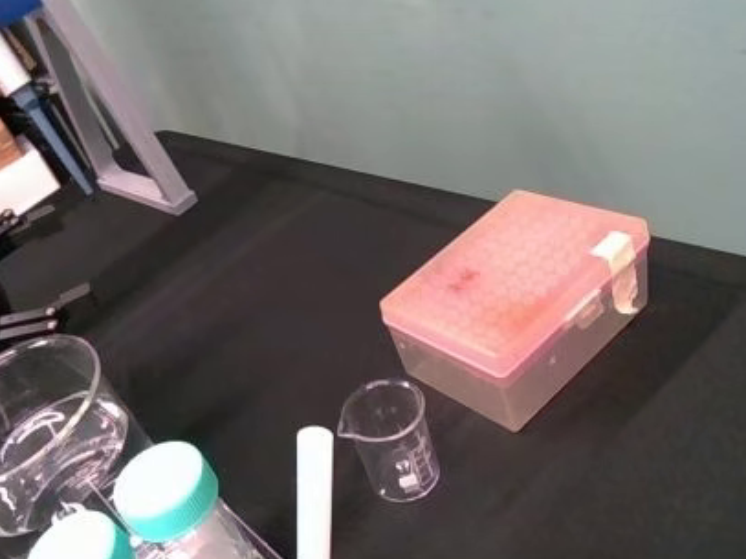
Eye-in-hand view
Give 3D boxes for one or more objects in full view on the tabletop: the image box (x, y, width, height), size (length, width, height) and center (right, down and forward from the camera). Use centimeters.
1. pink plastic box: [381, 191, 268, 240]; [11.7, 7.9, 5.6]; [7.6, 1.7, 39.7] cm
2. small glass beaker: [337, 379, 101, 123]; [4.0, 3.6, 4.9]; [0.9, 8.0, 35.0] cm

